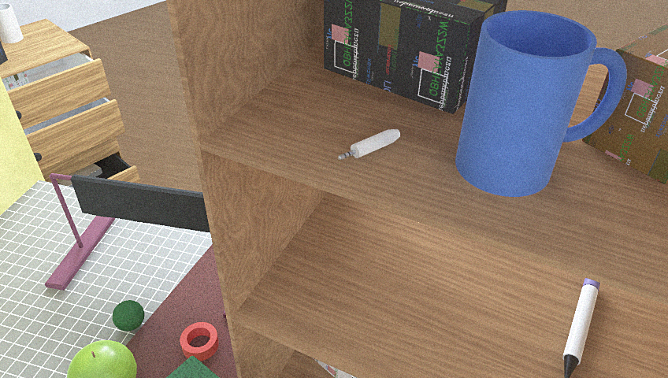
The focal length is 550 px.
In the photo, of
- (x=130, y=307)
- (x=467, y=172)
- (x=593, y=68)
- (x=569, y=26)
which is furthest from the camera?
(x=130, y=307)

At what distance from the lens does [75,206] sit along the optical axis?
979mm

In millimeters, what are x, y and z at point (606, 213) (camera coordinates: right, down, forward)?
(174, 16, 352)

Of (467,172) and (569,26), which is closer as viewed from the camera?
(569,26)

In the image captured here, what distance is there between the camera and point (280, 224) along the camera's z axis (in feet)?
1.906

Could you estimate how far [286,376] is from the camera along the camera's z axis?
727 mm

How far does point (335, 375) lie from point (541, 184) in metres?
0.455

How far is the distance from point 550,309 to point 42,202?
86.1 cm

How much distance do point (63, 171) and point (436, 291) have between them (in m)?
1.737

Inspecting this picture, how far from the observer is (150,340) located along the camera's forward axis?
0.772 meters

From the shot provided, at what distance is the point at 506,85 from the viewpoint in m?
0.317

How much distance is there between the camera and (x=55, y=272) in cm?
84.7

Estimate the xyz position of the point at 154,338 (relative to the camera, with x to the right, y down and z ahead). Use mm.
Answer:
(-253, 210, 775)

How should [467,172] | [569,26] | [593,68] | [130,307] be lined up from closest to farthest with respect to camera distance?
[569,26] < [467,172] < [593,68] < [130,307]

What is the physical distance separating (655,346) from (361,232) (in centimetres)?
31.1

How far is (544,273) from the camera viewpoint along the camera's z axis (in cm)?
59.0

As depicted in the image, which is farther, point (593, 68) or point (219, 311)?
point (219, 311)

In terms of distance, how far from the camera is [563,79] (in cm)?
30.7

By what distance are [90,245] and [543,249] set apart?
76.8 cm

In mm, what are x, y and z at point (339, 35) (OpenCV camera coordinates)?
(5, -128, 459)

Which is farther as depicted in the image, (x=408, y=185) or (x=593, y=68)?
(x=593, y=68)

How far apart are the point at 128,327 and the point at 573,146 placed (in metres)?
0.624

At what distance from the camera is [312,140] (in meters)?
0.408
